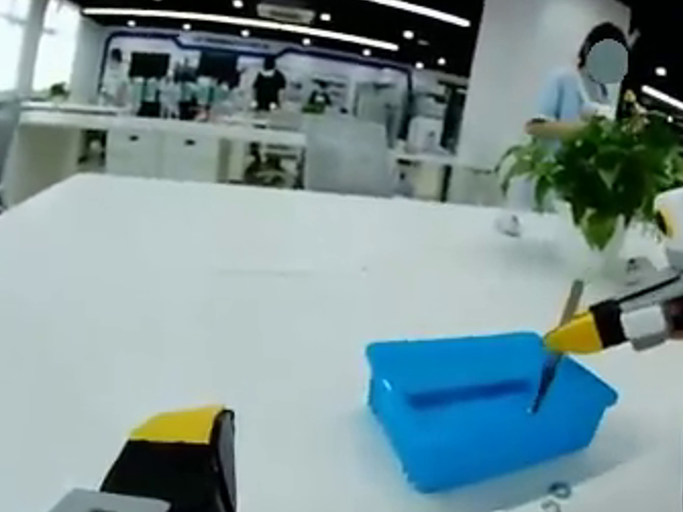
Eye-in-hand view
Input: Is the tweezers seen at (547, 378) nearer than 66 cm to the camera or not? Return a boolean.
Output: True
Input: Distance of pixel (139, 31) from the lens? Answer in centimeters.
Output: Approximately 478.0 cm.
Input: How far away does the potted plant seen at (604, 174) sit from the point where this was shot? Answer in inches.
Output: Somewhere near 23.6 in.
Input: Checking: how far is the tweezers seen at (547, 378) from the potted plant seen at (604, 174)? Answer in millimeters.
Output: Straight line: 451 mm.
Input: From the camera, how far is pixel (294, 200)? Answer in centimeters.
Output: It's about 104.2 cm away.
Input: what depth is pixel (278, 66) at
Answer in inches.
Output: 194.2 in or so.
